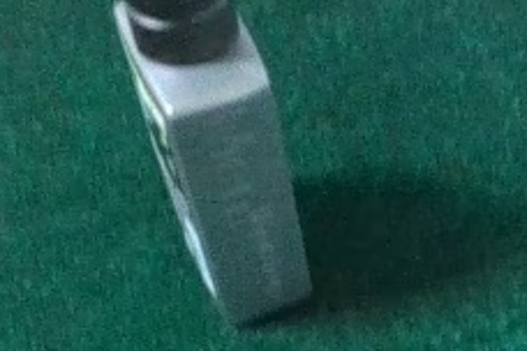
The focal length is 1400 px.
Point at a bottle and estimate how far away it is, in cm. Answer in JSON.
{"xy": [202, 86], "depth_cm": 42.1}
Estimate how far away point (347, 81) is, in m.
0.570
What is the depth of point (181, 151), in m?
0.425
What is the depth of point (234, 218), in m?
0.454
